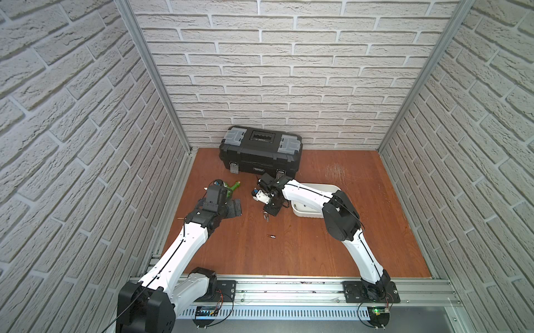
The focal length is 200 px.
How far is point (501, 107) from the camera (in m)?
0.590
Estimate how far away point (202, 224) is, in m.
0.552
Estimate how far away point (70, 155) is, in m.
0.532
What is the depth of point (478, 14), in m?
0.672
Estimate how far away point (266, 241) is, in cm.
87.6
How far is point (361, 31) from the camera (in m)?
0.781
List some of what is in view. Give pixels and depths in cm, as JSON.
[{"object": "black plastic toolbox", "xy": [251, 150], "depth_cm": 98.5}]
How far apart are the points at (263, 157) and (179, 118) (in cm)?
52.5
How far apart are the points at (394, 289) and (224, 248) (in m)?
0.679
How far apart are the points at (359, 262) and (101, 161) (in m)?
0.875
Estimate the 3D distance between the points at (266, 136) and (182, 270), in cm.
72.4
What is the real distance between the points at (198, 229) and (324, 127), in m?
0.876
